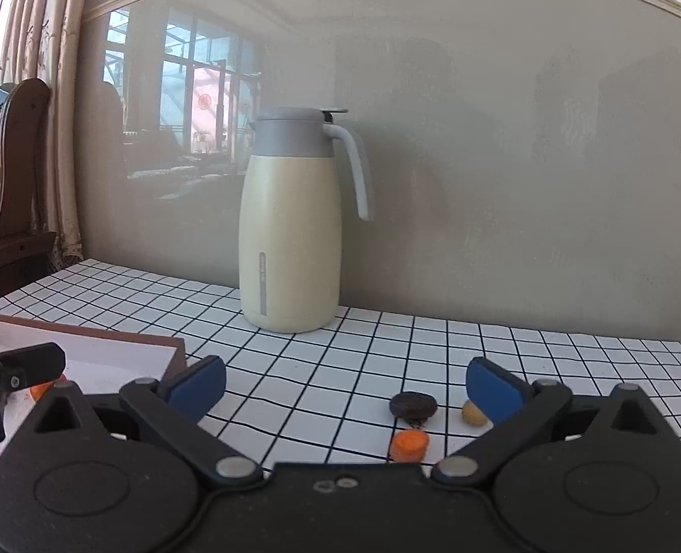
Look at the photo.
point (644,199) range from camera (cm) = 41.6
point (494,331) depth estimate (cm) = 49.1
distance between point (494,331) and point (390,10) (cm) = 48.0
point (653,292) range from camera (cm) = 44.8
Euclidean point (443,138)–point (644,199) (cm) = 32.4
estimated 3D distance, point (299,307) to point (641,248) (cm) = 51.3
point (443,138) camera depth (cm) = 47.8
